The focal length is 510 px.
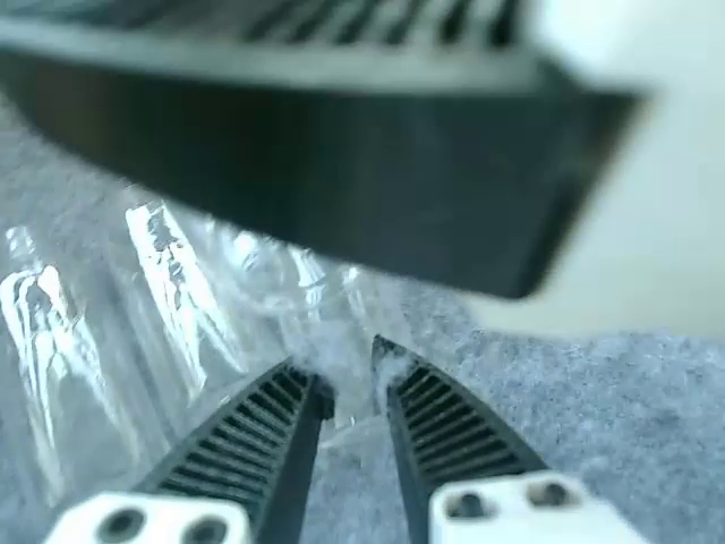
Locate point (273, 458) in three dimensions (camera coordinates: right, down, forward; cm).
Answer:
(-1.5, 3.2, 8.7)

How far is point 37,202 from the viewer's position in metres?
0.24

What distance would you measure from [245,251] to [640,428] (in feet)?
0.57

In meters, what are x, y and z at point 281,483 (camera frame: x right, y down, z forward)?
(-0.013, 0.035, 0.085)

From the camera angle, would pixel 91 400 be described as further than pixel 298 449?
Yes

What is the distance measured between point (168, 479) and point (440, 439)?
0.04 m

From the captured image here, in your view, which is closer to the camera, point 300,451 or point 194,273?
point 300,451

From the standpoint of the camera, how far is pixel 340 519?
0.573 feet

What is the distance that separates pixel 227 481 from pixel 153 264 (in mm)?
164

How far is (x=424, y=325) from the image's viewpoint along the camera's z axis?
20.6 cm

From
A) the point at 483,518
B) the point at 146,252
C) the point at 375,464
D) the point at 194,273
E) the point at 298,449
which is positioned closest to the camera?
the point at 483,518

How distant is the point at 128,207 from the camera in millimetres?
239

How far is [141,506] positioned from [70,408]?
0.15 m

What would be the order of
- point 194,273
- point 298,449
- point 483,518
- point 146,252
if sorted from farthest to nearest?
point 146,252, point 194,273, point 298,449, point 483,518

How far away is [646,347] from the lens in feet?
0.71

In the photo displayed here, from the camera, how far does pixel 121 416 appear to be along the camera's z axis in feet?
0.65

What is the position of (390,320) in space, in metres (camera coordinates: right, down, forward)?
(0.011, 0.020, 0.207)

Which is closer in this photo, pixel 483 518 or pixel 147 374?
pixel 483 518

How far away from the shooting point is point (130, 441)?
19.3 cm

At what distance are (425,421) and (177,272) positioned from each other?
14.8cm

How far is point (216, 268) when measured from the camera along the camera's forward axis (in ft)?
0.66

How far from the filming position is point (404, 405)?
0.10 meters

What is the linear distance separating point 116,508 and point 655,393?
0.681 feet
